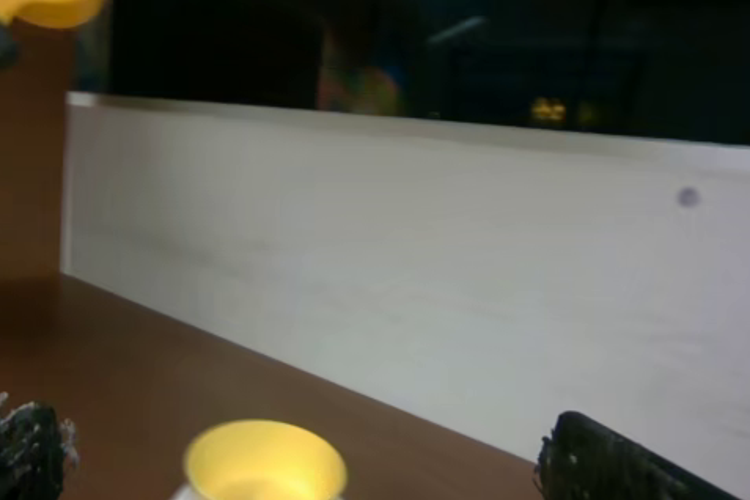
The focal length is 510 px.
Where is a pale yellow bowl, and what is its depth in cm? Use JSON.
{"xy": [263, 469], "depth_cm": 43.5}
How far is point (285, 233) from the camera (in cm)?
78.6
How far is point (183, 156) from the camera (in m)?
0.896
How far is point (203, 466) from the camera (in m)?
0.398
